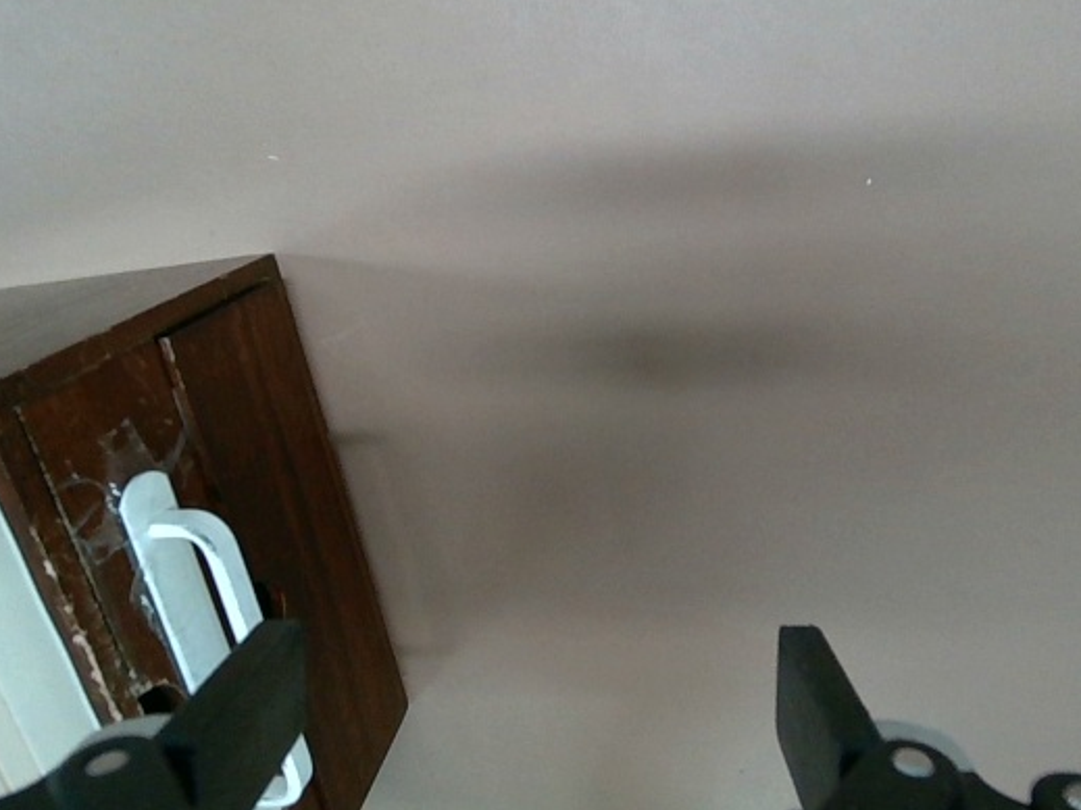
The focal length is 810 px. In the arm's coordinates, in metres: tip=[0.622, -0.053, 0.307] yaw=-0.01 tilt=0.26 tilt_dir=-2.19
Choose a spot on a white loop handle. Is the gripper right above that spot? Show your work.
White loop handle: pixel (205, 615)
Going straight down, the gripper lands at: (652, 228)
Error right in the image ~ -0.197 m
Error up in the image ~ -0.153 m
Image right, in the arm's axes = (cos(yaw), sin(yaw)) = (cos(-0.01), sin(-0.01)) = (1.000, -0.010)
Image up, in the arm's axes = (-sin(yaw), cos(yaw)) = (0.010, 1.000)
Move = error right * image right + error up * image up = -0.197 * (1.000, -0.010) + (-0.153) * (0.010, 1.000) = (-0.199, -0.151) m
Goal = tip + move = (0.622, -0.053) + (-0.199, -0.151) = (0.423, -0.204) m
Distance to move = sqrt((-0.199)**2 + (-0.151)**2) = 0.250 m
Lined up (within 0.02 m)? 0.250 >= 0.02, so no
